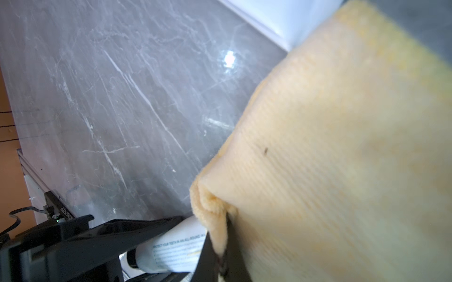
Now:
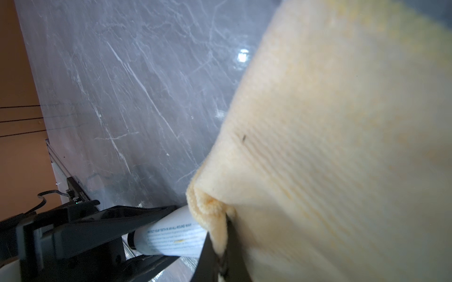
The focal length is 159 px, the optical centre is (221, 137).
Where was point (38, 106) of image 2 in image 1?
[9, 112]
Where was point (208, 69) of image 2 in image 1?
[225, 87]
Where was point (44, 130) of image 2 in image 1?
[16, 139]
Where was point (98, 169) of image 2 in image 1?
[86, 184]
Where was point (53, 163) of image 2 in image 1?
[26, 175]
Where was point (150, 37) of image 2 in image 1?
[158, 50]
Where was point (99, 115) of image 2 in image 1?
[91, 127]
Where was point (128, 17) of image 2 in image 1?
[132, 28]
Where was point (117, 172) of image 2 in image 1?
[110, 187]
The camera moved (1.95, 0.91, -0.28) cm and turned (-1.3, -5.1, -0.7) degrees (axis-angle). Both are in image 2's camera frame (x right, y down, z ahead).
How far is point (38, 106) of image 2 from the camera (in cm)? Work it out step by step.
Match in image 1: (9, 112)
Lens distortion: small
Without the rotation = (9, 112) rotated by (1.3, 5.1, 0.7) degrees = (44, 109)
Parallax in x = 44 - 38 = 6 px, too small to triangulate
Estimated depth: about 46.2 cm
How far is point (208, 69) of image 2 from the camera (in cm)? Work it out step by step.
Match in image 1: (225, 87)
Lens distortion: small
Without the rotation = (225, 87) rotated by (1.3, 5.1, 0.7) degrees = (240, 83)
Parallax in x = 240 - 208 = 32 px
Pixels from centre = 240 - 221 = 19 px
Depth = (focal length * move right - pixels from centre * move ahead) / parallax = (159 * 1.95 - 19 * (-0.28)) / 32 = (310.05 - (-5.32)) / 32 = 315.37 / 32 = 9.9 cm
